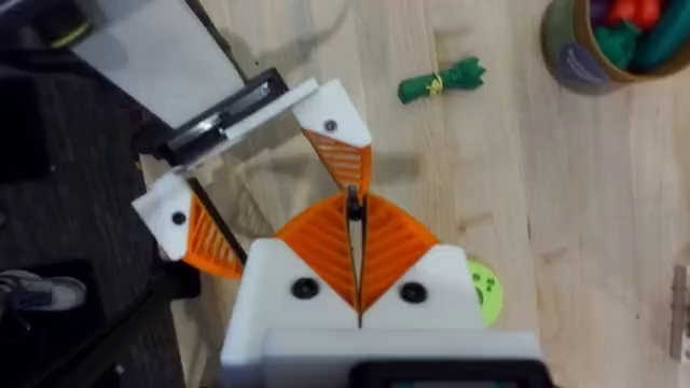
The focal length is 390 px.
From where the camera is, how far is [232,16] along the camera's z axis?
0.445 m

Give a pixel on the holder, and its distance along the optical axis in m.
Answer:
(562, 49), 0.430 m

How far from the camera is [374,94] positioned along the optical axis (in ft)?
1.525

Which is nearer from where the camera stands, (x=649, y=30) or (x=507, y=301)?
(x=649, y=30)

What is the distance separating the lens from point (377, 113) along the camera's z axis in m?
0.468

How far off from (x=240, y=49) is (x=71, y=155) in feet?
3.776

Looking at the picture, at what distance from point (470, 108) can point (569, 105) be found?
0.409 feet

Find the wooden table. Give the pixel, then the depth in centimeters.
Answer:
(604, 216), 50.0 centimeters

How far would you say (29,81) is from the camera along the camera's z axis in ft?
4.095

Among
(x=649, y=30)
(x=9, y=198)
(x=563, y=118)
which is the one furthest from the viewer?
(x=9, y=198)

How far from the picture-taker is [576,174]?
19.35 inches

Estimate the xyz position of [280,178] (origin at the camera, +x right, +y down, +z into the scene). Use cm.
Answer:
(-8.2, -1.2, 46.8)

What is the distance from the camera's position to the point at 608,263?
50.6 cm

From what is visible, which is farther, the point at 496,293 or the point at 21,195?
the point at 21,195

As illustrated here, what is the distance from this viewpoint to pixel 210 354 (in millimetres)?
485

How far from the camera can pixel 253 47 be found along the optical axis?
450 millimetres

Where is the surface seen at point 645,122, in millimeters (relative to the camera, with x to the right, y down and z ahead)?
(369, -83, 492)

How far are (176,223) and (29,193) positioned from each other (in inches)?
53.57

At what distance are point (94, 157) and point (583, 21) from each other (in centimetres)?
140.6
